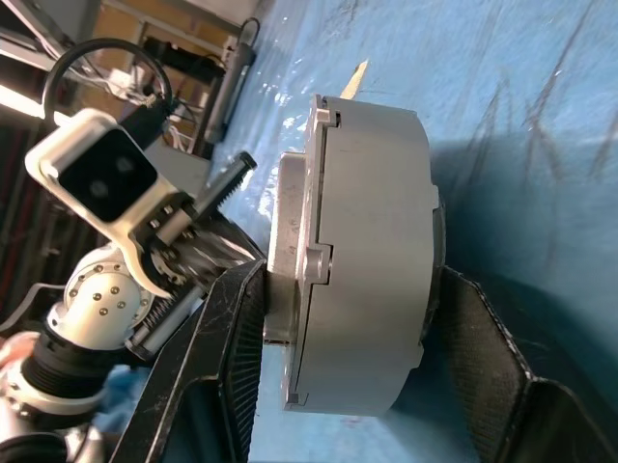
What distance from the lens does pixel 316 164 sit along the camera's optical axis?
0.289ft

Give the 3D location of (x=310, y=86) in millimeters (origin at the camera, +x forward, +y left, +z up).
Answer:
(322, -4, 124)

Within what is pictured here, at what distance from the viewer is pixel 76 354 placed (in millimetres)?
273

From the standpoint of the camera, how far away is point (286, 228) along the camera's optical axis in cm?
9.9

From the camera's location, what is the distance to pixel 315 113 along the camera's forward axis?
0.328ft

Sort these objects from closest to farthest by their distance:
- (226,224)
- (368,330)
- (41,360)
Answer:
(368,330) < (226,224) < (41,360)

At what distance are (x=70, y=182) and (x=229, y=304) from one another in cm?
13.9

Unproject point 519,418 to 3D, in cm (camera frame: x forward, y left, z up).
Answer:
(6.3, -3.5, -3.1)

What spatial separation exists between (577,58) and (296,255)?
0.280ft

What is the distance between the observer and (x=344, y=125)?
0.315 ft

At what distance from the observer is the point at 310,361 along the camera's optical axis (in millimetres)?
88

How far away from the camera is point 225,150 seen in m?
0.697

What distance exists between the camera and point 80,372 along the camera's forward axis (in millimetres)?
278

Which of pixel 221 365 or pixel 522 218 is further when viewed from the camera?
pixel 522 218

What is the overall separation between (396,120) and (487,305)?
0.052 meters

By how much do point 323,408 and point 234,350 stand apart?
0.046 metres

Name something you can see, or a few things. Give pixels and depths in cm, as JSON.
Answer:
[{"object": "motor housing", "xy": [377, 242], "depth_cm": 8.2}]

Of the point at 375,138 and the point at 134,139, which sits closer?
the point at 375,138
